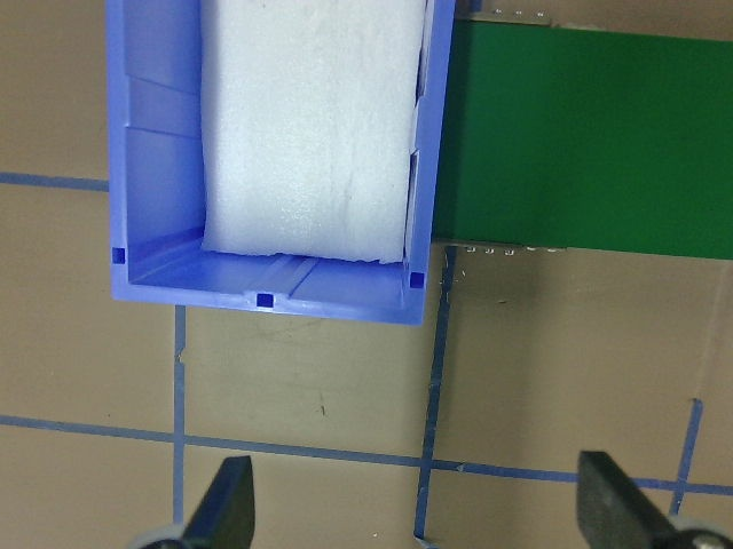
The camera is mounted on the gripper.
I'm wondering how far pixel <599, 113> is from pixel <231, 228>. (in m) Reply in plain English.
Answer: About 0.290 meters.
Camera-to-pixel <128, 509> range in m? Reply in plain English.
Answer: Around 0.535 meters.
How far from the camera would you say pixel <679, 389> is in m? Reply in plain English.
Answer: Approximately 0.481 meters.
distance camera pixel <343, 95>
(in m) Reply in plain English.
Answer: It's 0.410 meters away.
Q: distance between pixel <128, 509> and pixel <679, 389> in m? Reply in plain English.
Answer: It's about 0.543 meters.
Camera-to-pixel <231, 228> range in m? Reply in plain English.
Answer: 0.436 meters from the camera.
